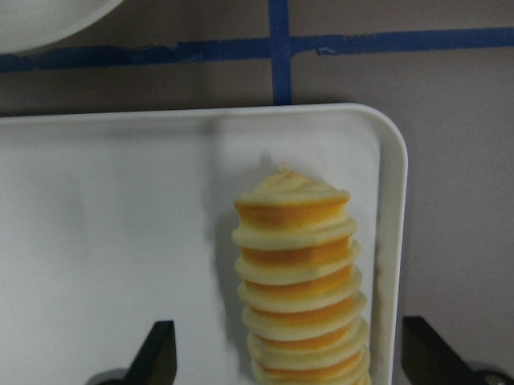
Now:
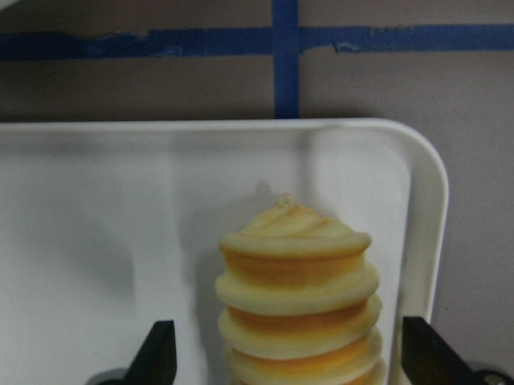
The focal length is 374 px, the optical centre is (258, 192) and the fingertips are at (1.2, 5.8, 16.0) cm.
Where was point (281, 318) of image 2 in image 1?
[284, 251]
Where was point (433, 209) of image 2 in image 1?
[397, 174]
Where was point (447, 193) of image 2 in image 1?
[407, 160]
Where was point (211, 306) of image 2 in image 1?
[227, 259]
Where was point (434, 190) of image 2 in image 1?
[397, 159]
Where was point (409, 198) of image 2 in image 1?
[380, 166]
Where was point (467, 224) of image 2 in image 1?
[426, 186]
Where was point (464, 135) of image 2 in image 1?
[419, 115]
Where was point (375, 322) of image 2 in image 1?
[355, 260]
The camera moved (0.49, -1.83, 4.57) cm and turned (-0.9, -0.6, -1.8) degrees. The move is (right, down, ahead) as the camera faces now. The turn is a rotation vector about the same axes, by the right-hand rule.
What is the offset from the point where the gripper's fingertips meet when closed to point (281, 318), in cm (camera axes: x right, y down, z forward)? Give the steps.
Same point in image 1: (284, 251)
Lens distortion: small
Without the rotation = (284, 251) rotated by (0.9, 0.6, 1.8) degrees = (286, 246)
Parallax in y = 246 − 318 = -72 px
Pixels from centre = 246 − 192 = 54 px
Depth = (focal length × move down − pixels from centre × move ahead) / parallax = (374 × (-1.83) − 54 × 4.57) / (-72) = (-684.42 − 246.78) / (-72) = -931.2 / (-72) = 12.9 cm
Right of the camera = (x − centre x) × depth / focal length = (281 − 258) × 12.9 / 374 = 0.8 cm
Down from the camera = (y − centre y) × depth / focal length = (318 − 192) × 12.9 / 374 = 4.3 cm
From the fingertips = (right, down, depth) − fingertips = (0.8, 4.3, 12.9) − (1.2, 5.8, 16.0) = (-0.4, -1.5, -3.1) cm
If I closed now, would that point be between the fingertips? maybe
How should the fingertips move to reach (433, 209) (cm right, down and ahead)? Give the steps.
Same point in image 1: (397, 174)
Lens distortion: small
Without the rotation = (397, 174) rotated by (0.9, 0.6, 1.8) degrees = (402, 172)
Parallax in y = 172 − 209 = -37 px
Pixels from centre = 172 − 192 = -20 px
Depth = (focal length × move down − pixels from centre × move ahead) / parallax = (374 × (-1.83) − (-20) × 4.57) / (-37) = (-684.42 − (-91.4)) / (-37) = -593.02 / (-37) = 16.0 cm
Right of the camera = (x − centre x) × depth / focal length = (433 − 258) × 16.0 / 374 = 7.5 cm
Down from the camera = (y − centre y) × depth / focal length = (209 − 192) × 16.0 / 374 = 0.7 cm
From the fingertips = (right, down, depth) − fingertips = (7.5, 0.7, 16.0) − (1.2, 5.8, 16.0) = (6.3, -5.1, 0.0) cm
If I closed now, would that point be between the fingertips? no
